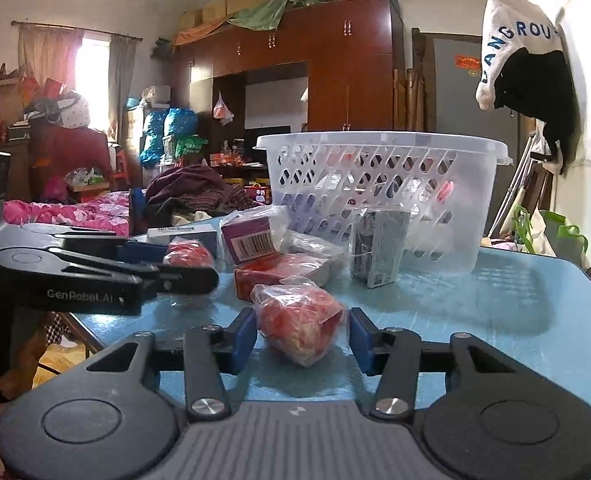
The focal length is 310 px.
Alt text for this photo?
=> Two grippers work at a blue table holding small plastic-wrapped items and a white basket in a cluttered room.
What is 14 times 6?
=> 84
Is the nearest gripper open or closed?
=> Open, with its jaws apart
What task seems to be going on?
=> Picking up wrapped items, perhaps to put in the basket
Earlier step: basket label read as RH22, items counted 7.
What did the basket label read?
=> The basket label read RH22.
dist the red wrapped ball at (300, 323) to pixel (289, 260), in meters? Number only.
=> 0.11
